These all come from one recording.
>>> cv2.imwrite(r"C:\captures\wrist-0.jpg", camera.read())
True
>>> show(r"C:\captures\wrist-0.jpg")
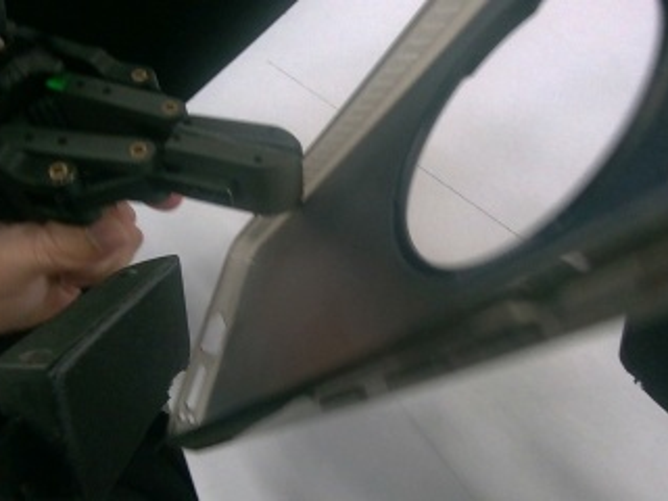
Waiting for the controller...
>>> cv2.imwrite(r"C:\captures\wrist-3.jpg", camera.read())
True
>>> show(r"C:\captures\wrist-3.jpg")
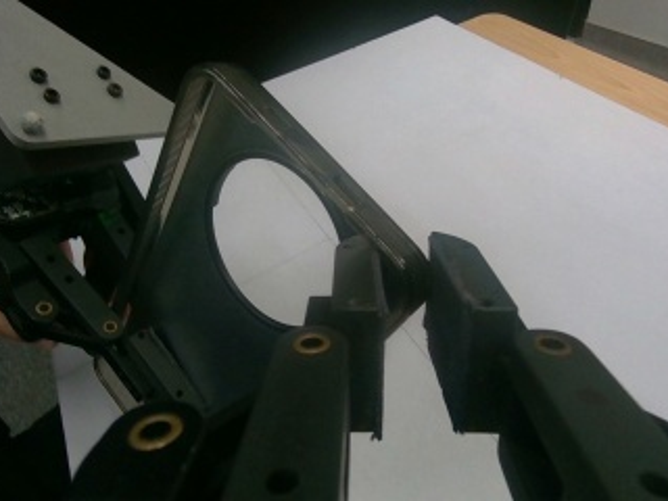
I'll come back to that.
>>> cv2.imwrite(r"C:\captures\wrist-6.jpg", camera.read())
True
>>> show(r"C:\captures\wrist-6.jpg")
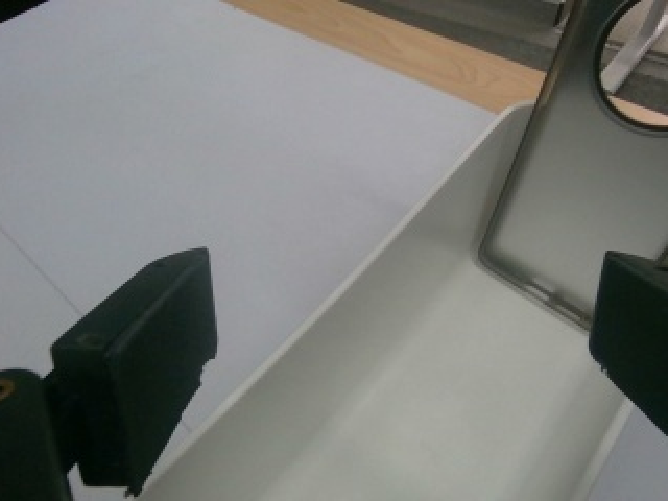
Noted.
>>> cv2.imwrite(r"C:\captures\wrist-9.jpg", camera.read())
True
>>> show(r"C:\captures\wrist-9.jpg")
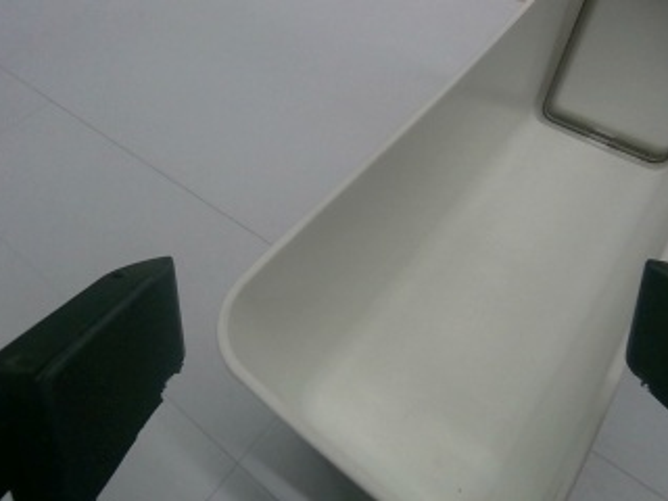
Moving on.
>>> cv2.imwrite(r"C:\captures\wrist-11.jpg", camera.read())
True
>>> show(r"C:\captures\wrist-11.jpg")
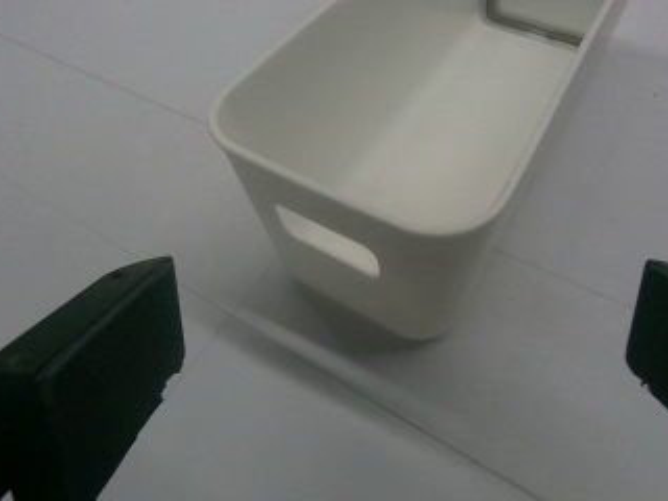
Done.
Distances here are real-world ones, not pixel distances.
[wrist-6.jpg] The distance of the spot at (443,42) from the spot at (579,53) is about 293 mm.
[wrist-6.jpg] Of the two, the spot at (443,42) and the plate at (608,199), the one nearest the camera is the plate at (608,199).
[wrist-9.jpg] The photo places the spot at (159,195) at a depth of 293 mm.
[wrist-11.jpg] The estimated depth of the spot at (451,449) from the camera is 175 mm.
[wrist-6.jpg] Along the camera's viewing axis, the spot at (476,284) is 256 mm out.
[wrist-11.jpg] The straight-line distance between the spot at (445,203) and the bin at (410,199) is 19 mm.
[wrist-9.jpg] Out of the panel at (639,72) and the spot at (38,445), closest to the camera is the spot at (38,445).
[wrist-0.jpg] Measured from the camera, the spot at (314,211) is 146 mm away.
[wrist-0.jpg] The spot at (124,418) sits 72 mm from the camera.
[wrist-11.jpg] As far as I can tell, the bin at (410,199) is 239 mm from the camera.
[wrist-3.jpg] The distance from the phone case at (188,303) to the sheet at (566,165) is 323 mm.
